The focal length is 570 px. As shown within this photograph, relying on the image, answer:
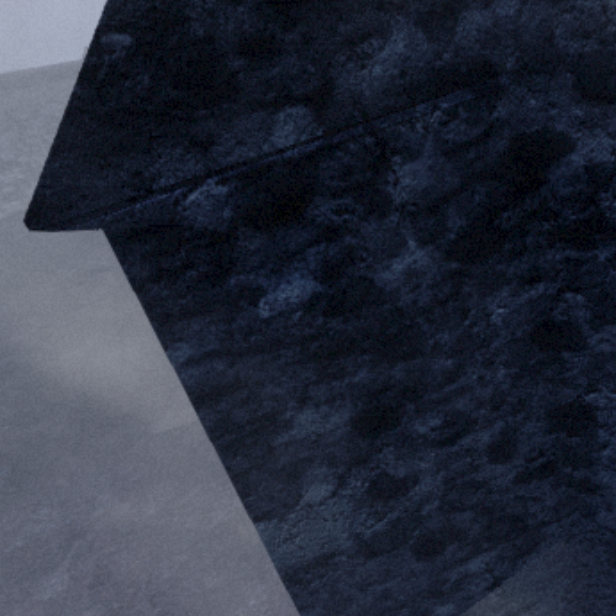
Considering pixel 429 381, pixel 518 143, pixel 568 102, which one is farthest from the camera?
pixel 429 381

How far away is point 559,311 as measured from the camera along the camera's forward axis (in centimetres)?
182

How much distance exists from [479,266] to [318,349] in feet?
1.87

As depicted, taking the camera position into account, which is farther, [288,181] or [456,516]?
[456,516]

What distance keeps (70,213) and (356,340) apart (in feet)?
2.85

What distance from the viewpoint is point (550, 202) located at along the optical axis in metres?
1.67

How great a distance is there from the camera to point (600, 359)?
1827 millimetres

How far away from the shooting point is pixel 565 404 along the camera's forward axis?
1973mm

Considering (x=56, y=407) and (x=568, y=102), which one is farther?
(x=56, y=407)

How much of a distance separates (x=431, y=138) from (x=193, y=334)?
2.94 feet

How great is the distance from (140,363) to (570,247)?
13.1m

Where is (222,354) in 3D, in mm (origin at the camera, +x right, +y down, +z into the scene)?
(-248, 144, 1768)

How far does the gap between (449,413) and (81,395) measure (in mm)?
12615

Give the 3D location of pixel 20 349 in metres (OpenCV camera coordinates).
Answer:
(-8.35, 1.25, 17.95)

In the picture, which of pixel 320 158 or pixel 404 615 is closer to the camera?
pixel 320 158

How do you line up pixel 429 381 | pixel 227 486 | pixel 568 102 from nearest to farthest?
pixel 568 102
pixel 429 381
pixel 227 486

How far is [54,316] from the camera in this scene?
20108 mm

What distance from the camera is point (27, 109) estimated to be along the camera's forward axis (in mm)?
32308

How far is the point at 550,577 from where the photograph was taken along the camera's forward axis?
91.2 inches

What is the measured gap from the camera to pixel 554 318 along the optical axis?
1.84 m

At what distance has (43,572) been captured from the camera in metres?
8.06

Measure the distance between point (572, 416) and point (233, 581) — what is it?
226 inches

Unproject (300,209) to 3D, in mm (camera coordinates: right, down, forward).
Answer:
(-10, -277, 1645)
